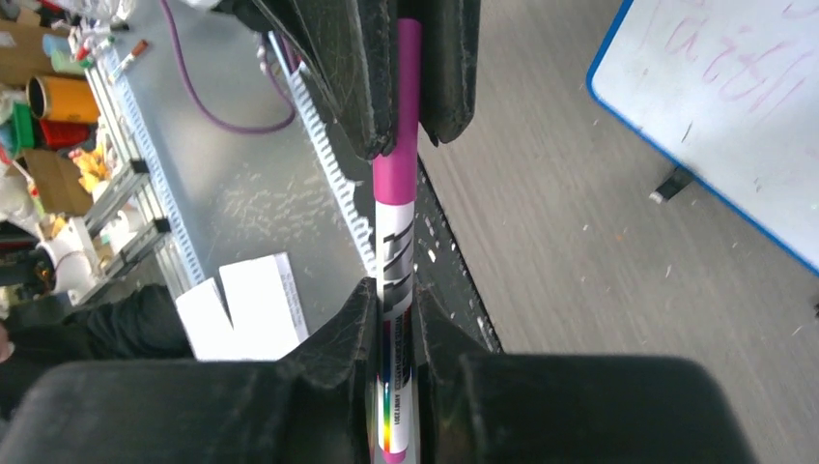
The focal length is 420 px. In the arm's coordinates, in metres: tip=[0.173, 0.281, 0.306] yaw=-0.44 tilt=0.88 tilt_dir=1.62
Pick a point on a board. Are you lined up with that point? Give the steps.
Board: pixel (703, 76)
Where the gripper would land if it went straight down: (551, 222)
Gap right in the picture ≈ 0.106 m
Gap up in the picture ≈ 0.104 m
Picture right, in the arm's axes = (cos(yaw), sin(yaw)) = (cos(-0.44), sin(-0.44)) = (0.905, -0.426)
Picture up, in the arm's axes = (-sin(yaw), cos(yaw)) = (0.426, 0.905)
Move = gap right × picture right + gap up × picture up = 0.106 × (0.905, -0.426) + 0.104 × (0.426, 0.905) = (0.140, 0.049) m
Target = tip + move = (0.173, 0.281) + (0.140, 0.049) = (0.313, 0.330) m
Length of the move = √(0.140² + 0.049²) = 0.148 m
Lined up (within 0.02 m)? 0.148 ≥ 0.02, so no
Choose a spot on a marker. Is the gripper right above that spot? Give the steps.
Marker: pixel (393, 166)
Where the gripper would land if it went straight down: (551, 222)
Gap right in the picture ≈ 0.024 m (measured in the arm's xy plane; from this camera angle, the point appears left of the landing spot)
Gap up in the picture ≈ 0.040 m
Picture right, in the arm's axes = (cos(yaw), sin(yaw)) = (cos(-0.44), sin(-0.44)) = (0.905, -0.426)
Picture up, in the arm's axes = (-sin(yaw), cos(yaw)) = (0.426, 0.905)
Move = gap right × picture right + gap up × picture up = 0.024 × (0.905, -0.426) + 0.040 × (0.426, 0.905) = (0.039, 0.026) m
Target = tip + move = (0.173, 0.281) + (0.039, 0.026) = (0.212, 0.307) m
Length of the move = √(0.039² + 0.026²) = 0.047 m
Lined up (within 0.02 m)? 0.047 ≥ 0.02, so no
